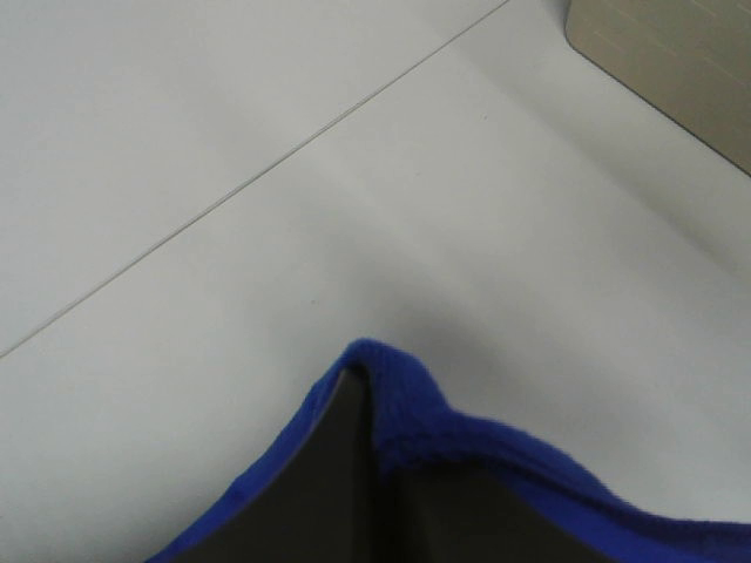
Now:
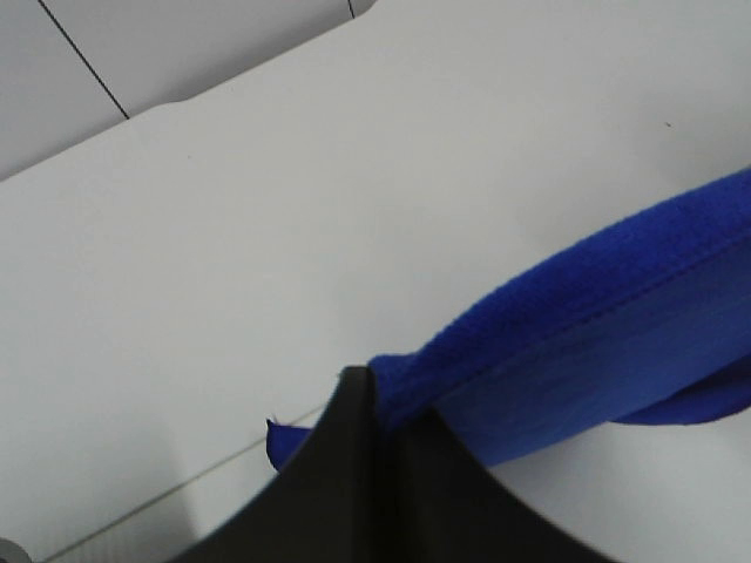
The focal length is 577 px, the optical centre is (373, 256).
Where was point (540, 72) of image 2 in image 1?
out of view
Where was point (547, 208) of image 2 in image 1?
[296, 59]
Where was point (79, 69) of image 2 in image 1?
out of view
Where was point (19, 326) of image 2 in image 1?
out of view
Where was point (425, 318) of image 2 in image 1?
[165, 201]
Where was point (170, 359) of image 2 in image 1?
out of view
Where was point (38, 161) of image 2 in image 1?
out of view
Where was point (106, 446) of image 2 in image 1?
out of view
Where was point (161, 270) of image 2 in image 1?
out of view
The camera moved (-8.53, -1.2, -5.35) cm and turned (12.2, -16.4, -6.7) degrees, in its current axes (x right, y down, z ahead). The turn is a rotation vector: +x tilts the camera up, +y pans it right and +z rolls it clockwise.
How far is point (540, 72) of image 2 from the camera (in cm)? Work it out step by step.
Match in image 1: out of view, so can't triangulate
Depth ≈ 77.4 cm
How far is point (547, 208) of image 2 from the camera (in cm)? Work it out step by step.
Match in image 1: (296, 59)
Lens distortion: small
Without the rotation = (296, 59) rotated by (-12.2, 16.4, 6.7) degrees = (478, 191)
Shift in x = 478 − 547 = -69 px
Pixels from centre = 478 − 373 = 105 px
Depth = (focal length × move right − pixels from centre × move ahead) / shift = (577 × (-8.53) − 105 × (-5.35)) / (-69) = (-4921.81 − (-561.75)) / (-69) = -4360.06 / (-69) = 63.2 cm
